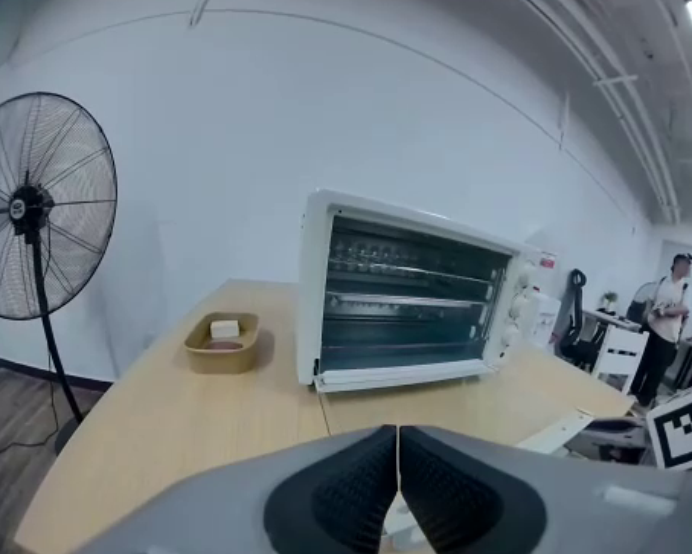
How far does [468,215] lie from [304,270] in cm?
133.7

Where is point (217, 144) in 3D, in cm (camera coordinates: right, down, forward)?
(-60.8, -61.8, 99.3)

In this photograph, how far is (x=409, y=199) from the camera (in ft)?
3.945

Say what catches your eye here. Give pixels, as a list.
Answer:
- standing fan (29,208)

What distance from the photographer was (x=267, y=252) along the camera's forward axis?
3.668ft

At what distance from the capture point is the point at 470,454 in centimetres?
6.0

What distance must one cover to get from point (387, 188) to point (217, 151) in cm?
83.5

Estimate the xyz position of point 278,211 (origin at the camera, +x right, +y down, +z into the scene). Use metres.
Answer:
(-0.319, -0.307, 1.095)

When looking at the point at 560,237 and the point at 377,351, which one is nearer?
the point at 377,351

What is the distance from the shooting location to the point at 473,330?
0.394 meters

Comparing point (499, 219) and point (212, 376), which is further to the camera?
point (499, 219)

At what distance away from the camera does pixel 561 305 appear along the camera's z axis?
1621mm

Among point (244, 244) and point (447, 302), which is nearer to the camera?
point (447, 302)

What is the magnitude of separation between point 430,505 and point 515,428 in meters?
0.298

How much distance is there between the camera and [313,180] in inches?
43.33

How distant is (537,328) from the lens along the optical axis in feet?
4.065

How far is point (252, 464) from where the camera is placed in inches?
2.62

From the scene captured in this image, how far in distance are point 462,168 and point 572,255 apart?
151.2cm
